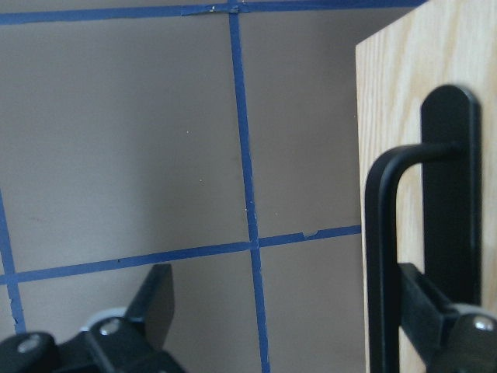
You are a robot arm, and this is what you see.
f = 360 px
### To grab the long black metal bar handle at <381, 272>, do I steer left or right?
Right.

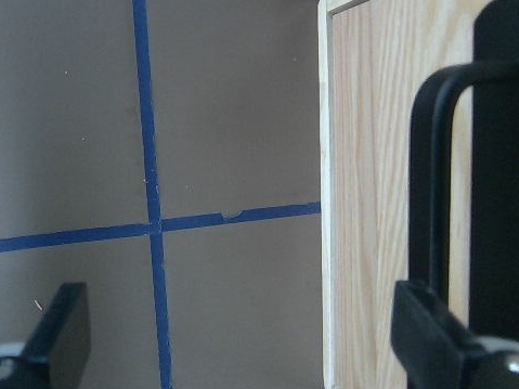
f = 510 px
### To grab the handle at <507, 154>, do I steer left or right?
Right.

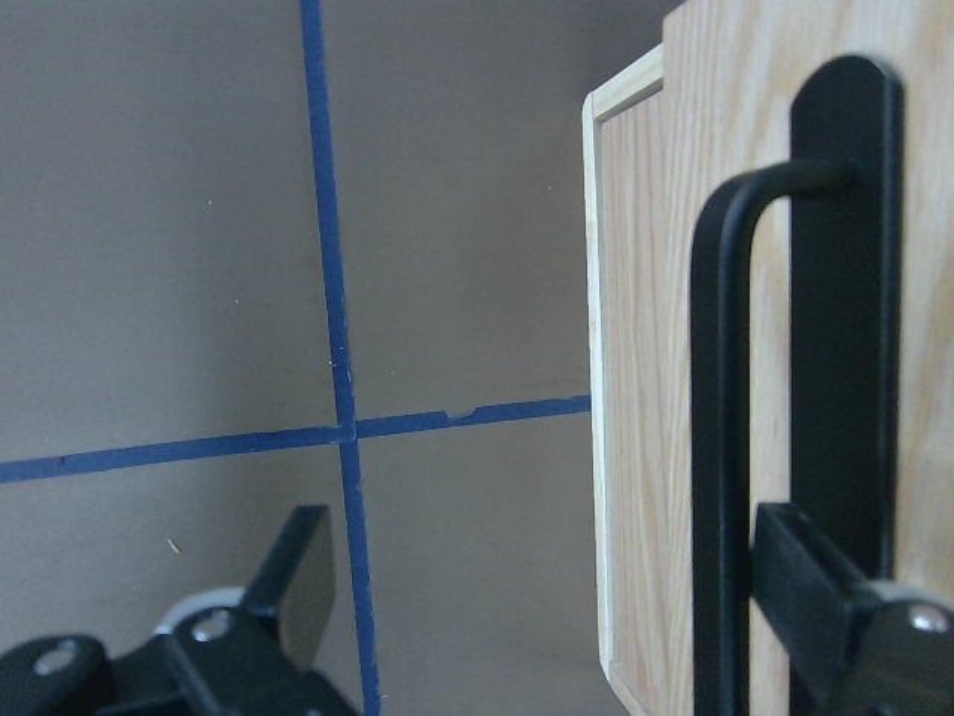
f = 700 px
### To grab the handle at <714, 446>, do I steer left or right?
Right.

